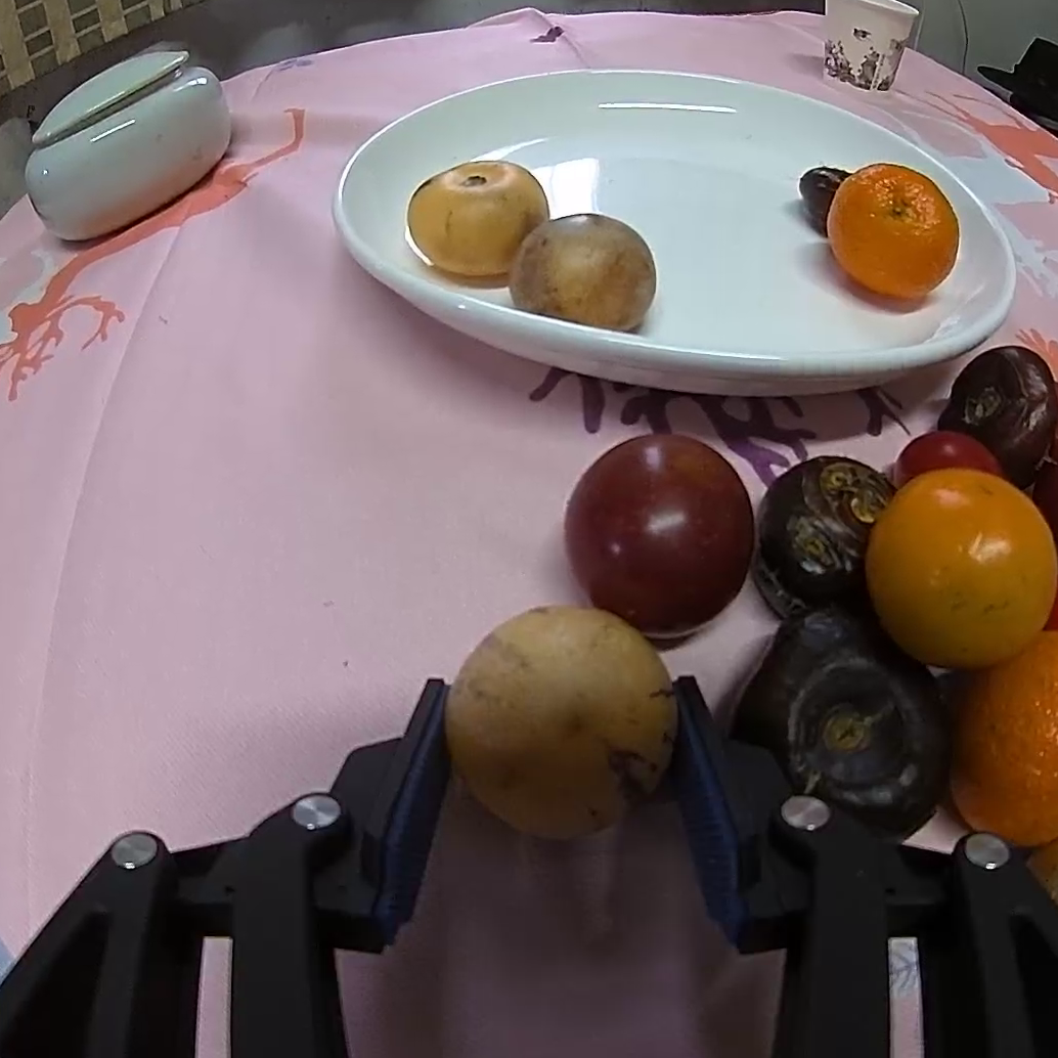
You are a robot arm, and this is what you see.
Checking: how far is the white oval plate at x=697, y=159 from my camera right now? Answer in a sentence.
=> Looking through the camera, the white oval plate at x=697, y=159 is about 25.5 cm away.
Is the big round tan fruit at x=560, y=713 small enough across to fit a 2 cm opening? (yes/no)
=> no
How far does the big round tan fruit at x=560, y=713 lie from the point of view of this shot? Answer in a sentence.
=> The camera is separated from the big round tan fruit at x=560, y=713 by 9.6 cm.
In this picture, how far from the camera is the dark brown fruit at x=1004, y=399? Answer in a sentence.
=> In camera coordinates, the dark brown fruit at x=1004, y=399 has a depth of 13.7 cm.
